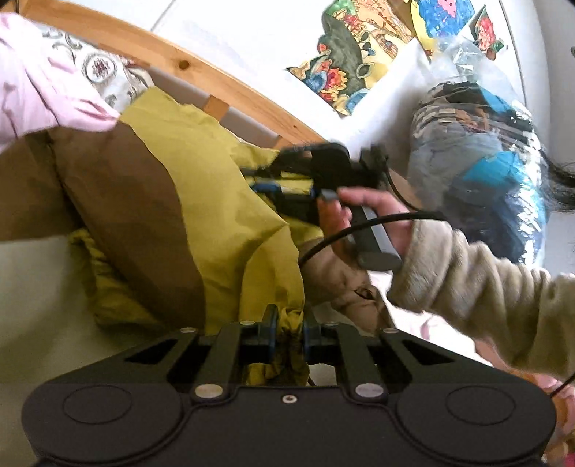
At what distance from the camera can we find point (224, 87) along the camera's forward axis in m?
0.46

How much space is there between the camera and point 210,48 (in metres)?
0.45

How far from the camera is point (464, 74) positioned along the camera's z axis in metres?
0.57

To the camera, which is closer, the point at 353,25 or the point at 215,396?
the point at 215,396

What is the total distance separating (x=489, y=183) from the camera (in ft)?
1.51

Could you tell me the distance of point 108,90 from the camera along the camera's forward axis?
30.1 cm

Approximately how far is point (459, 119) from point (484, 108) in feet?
0.31

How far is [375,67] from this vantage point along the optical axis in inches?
24.25

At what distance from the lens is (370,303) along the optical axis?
429mm

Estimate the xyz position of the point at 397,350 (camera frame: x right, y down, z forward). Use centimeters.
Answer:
(3.4, 3.6, 7.6)

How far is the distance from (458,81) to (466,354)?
0.71 m

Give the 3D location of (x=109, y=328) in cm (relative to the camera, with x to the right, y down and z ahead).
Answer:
(-12.8, 6.6, 15.7)

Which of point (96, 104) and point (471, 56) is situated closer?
point (96, 104)

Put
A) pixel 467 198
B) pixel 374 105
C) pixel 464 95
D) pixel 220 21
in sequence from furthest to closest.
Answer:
1. pixel 374 105
2. pixel 464 95
3. pixel 467 198
4. pixel 220 21

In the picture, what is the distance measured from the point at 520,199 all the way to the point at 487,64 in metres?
0.49

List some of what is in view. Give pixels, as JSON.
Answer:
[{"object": "olive-yellow garment", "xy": [217, 199]}]

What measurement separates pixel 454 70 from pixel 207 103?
0.72m

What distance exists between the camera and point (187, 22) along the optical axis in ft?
1.30
